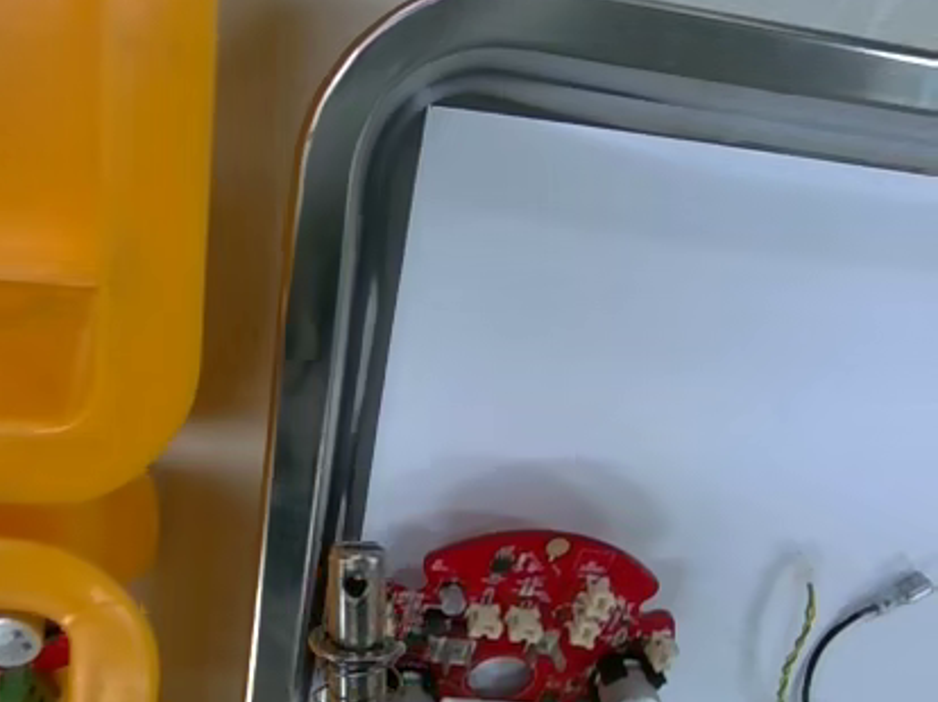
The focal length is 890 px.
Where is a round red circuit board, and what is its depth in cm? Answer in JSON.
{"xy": [495, 637], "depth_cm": 23.8}
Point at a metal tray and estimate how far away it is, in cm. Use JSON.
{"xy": [359, 164], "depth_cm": 17.0}
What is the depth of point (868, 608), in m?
0.267
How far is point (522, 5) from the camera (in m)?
0.160
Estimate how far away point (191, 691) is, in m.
0.252
